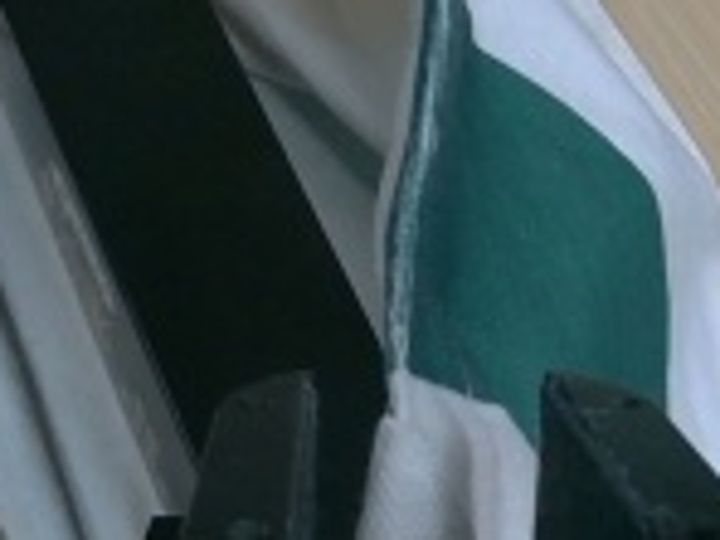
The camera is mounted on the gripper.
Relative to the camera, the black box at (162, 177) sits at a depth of 23 centimetres.
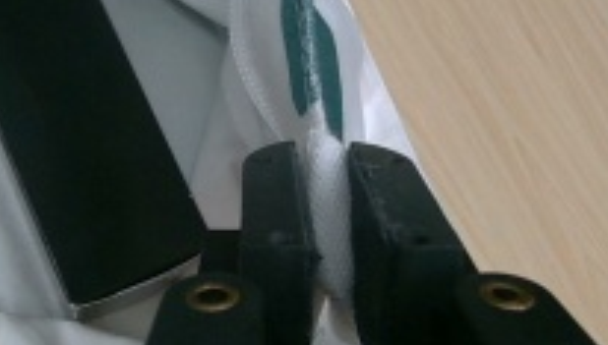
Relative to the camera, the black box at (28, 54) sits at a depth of 20 centimetres.
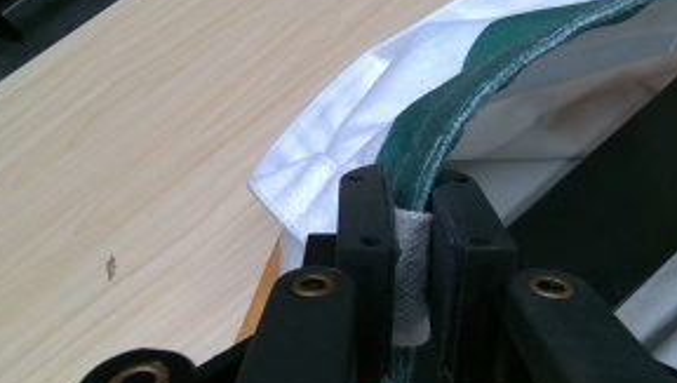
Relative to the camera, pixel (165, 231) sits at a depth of 31 centimetres.
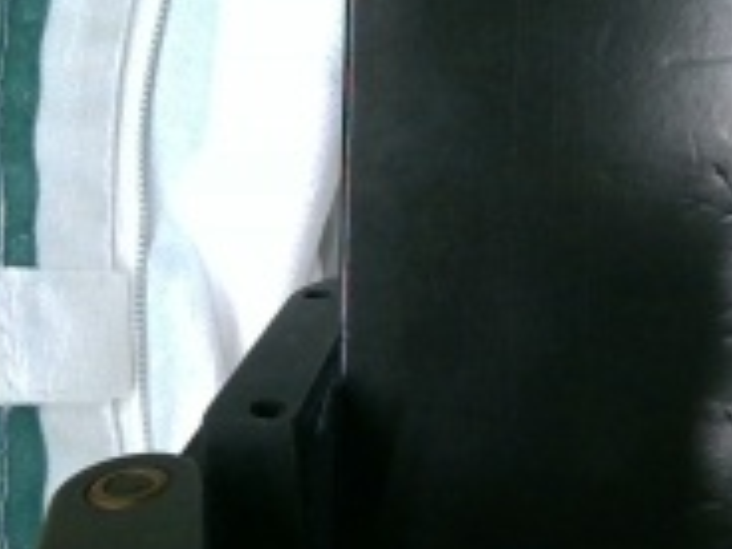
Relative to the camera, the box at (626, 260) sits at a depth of 8 centimetres.
